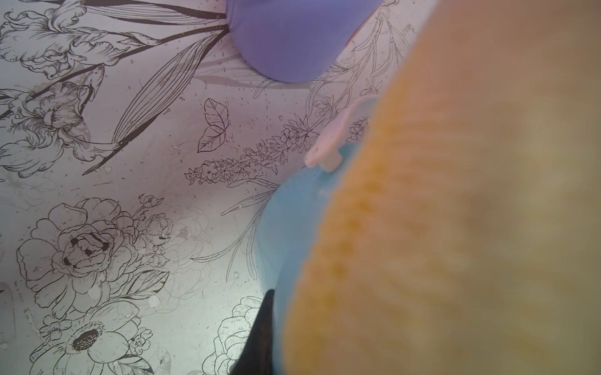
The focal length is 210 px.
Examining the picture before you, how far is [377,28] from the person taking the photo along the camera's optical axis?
33.4cm

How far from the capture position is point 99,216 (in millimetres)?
225

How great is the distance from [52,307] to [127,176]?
137 mm

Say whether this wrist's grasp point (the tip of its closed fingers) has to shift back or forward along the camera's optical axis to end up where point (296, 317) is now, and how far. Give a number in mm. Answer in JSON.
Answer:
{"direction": "back", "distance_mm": 17}

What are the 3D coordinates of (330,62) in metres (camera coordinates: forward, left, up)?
(0.270, -0.051, 0.146)

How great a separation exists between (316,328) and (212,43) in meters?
0.314

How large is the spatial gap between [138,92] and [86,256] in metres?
0.177

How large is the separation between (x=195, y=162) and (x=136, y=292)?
145mm

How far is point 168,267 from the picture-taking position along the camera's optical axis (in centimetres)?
23.4

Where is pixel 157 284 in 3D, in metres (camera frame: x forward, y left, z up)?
(0.230, 0.144, -0.103)

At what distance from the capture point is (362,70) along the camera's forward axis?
0.319m

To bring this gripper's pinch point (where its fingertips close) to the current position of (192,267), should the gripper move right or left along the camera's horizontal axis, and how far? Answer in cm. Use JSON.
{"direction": "left", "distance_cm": 11.1}

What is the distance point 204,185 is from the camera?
251 mm

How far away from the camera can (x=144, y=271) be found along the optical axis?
8.99 inches

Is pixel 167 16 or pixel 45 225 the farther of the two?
pixel 167 16

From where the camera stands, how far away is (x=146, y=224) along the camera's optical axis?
234mm

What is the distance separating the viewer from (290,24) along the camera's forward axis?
0.190m

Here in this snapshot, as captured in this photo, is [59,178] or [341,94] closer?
[59,178]

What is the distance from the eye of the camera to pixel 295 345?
68 mm

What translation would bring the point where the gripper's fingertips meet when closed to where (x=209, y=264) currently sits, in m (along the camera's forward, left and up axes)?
(0.148, 0.093, -0.037)

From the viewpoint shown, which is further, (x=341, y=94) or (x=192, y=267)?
(x=341, y=94)

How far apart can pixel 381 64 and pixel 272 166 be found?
233 millimetres

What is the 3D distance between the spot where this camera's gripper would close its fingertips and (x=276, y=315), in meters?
0.020

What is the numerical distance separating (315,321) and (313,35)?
0.219m

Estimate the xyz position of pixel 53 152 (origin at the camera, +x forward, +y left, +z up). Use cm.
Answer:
(22.3, 25.1, 3.2)
